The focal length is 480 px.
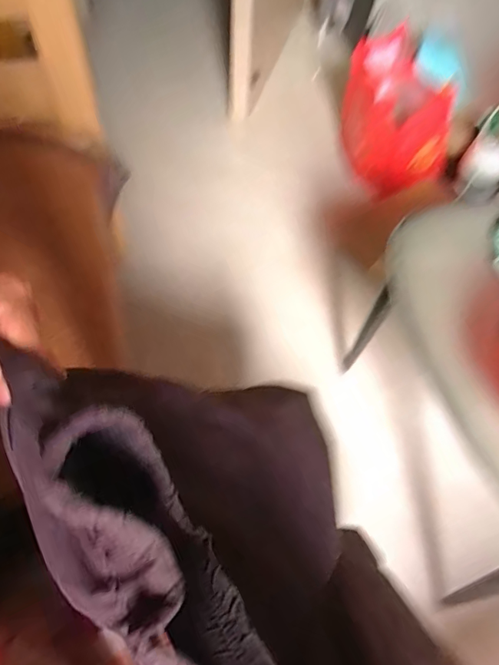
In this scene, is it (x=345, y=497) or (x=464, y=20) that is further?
(x=464, y=20)

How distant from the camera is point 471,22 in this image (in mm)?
1415

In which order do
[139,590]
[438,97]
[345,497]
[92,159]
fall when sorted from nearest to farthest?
1. [139,590]
2. [92,159]
3. [345,497]
4. [438,97]

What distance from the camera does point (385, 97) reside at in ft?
3.529

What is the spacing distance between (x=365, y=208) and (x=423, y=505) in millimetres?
681

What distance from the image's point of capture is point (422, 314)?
59.0 centimetres

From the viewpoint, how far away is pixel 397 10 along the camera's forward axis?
4.703 ft

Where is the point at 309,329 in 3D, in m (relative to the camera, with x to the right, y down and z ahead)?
(0.127, -0.007, 1.018)

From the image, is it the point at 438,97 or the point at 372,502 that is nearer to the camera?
the point at 372,502

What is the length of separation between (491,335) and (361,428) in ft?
1.472

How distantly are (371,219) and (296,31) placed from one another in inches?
38.88

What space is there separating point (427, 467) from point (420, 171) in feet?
2.193

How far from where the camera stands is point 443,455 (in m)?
0.849

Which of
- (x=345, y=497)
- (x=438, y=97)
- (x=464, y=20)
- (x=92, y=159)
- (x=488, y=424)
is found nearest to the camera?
(x=488, y=424)

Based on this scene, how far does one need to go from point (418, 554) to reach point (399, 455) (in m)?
0.168

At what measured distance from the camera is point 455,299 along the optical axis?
56.1 cm

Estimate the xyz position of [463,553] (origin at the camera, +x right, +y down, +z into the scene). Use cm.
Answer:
(33.7, 34.8, 76.0)

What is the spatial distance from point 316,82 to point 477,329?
1502mm

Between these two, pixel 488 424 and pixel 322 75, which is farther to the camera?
pixel 322 75

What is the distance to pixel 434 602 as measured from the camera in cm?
75.3

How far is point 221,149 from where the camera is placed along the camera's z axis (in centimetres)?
131.0

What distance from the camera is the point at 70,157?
0.798 metres

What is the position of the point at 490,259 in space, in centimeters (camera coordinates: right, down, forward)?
(28.5, -8.6, 57.0)
